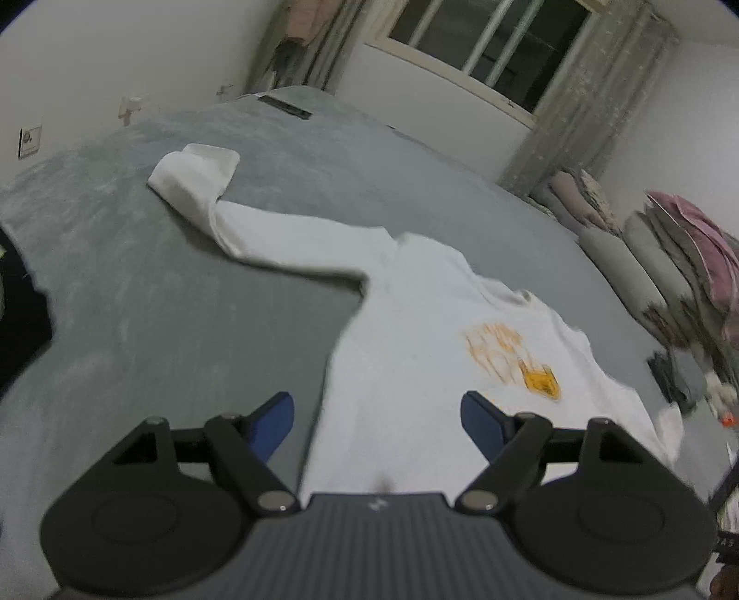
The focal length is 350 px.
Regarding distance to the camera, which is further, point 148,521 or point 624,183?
point 624,183

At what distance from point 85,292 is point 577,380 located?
511mm

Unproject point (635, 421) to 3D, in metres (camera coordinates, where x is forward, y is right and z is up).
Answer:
(0.392, 0.384, -0.148)

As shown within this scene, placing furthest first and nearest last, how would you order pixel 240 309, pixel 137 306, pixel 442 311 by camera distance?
1. pixel 442 311
2. pixel 240 309
3. pixel 137 306

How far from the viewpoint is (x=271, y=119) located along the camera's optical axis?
2.221 ft

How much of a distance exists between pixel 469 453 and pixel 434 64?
255.1 cm

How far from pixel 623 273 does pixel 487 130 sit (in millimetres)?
1661

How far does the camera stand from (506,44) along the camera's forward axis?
1818 millimetres

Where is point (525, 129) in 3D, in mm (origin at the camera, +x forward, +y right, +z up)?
(2118, 1110, 1448)

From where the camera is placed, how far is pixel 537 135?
2.030 meters

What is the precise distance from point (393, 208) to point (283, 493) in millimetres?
536

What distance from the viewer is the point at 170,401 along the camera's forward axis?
167 millimetres

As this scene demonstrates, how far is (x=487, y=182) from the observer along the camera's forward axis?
4.283ft

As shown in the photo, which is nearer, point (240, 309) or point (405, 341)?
point (240, 309)

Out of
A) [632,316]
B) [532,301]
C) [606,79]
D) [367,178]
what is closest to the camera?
[532,301]

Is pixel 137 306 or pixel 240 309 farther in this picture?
pixel 240 309

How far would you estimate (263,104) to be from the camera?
0.781 metres

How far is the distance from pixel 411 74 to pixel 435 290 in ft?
7.513

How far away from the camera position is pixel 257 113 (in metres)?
0.669

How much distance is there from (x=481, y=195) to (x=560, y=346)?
28.40 inches

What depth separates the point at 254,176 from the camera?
417 millimetres

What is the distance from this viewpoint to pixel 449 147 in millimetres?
2251

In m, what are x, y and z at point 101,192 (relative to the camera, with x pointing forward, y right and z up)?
(0.244, -0.276, 0.130)
